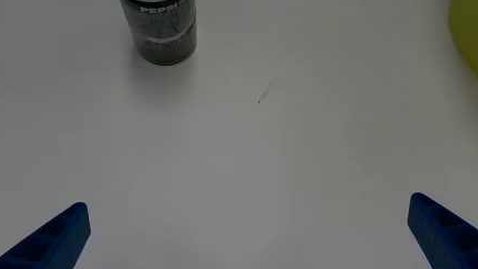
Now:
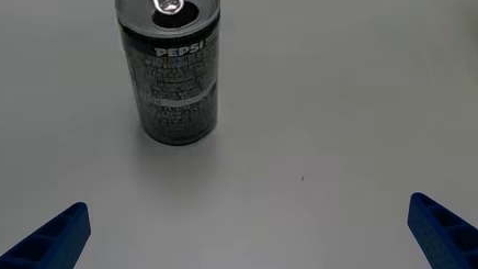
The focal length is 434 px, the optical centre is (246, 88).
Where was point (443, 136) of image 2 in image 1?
[377, 81]
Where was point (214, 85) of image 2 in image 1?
[190, 26]
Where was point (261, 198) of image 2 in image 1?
[219, 114]
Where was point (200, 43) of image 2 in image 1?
[174, 4]
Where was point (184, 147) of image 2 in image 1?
[166, 67]
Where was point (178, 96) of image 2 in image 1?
[159, 36]
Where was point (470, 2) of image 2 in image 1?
out of view
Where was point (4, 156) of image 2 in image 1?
[29, 60]
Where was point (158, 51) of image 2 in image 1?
[142, 8]
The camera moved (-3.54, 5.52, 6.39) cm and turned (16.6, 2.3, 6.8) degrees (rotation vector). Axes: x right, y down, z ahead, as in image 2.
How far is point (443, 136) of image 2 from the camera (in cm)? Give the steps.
In image 1: (377, 81)
Lens distortion: small
With the camera's turn undone = (377, 81) rotated by (-16.6, -2.3, -6.8) degrees = (368, 194)
Disparity in x = 368 - 443 = -75 px
Pixels from centre = 368 - 246 = 122 px
Depth = (focal length · move right - pixels from centre · move ahead) / disparity = (434 · (-3.54) - 122 · 6.39) / (-75) = (-1536.36 - 779.58) / (-75) = -2315.94 / (-75) = 30.9 cm
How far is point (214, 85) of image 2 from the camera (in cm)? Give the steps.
In image 1: (190, 26)
Lens distortion: small
With the camera's turn undone = (190, 26) rotated by (-16.6, -2.3, -6.8) degrees = (172, 161)
Disparity in y = 161 - 85 = 76 px
Pixels from centre = 161 - 88 = 73 px
Depth = (focal length · move down - pixels from centre · move ahead) / disparity = (434 · 5.52 - 73 · 6.39) / 76 = (2395.68 - 466.47) / 76 = 1929.21 / 76 = 25.4 cm
